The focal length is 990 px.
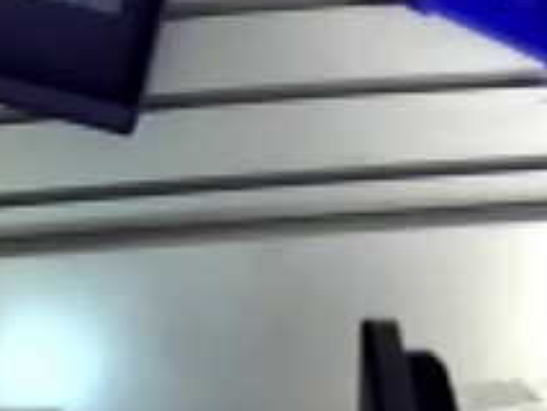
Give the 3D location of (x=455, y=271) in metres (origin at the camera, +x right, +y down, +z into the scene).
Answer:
(0.105, 0.038, 0.561)

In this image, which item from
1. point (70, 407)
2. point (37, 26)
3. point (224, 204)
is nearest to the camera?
point (37, 26)

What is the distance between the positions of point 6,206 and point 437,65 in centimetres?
25.9

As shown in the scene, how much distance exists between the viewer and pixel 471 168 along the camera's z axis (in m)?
0.555

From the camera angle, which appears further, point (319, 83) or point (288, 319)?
point (288, 319)

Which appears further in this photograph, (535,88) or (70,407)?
(70,407)

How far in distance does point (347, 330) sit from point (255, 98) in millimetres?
146

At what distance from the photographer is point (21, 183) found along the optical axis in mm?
554

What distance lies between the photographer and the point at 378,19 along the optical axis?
1.705 feet

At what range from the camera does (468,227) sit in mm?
552

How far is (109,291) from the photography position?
56.7 centimetres

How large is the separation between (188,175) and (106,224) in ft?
0.188

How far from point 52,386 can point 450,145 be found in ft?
0.920

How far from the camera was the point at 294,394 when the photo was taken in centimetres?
59.2

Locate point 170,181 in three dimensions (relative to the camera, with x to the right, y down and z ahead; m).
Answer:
(-0.058, -0.014, 0.557)

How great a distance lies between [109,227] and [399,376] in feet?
1.433

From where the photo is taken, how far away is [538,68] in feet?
1.741

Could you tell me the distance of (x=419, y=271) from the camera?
0.562 metres

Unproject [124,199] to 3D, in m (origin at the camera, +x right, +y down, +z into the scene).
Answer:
(-0.085, -0.004, 0.560)

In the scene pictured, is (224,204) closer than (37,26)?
No

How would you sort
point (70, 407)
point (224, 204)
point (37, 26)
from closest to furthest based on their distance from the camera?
1. point (37, 26)
2. point (224, 204)
3. point (70, 407)

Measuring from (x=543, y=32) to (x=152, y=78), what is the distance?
0.210 metres

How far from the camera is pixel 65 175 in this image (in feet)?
1.811
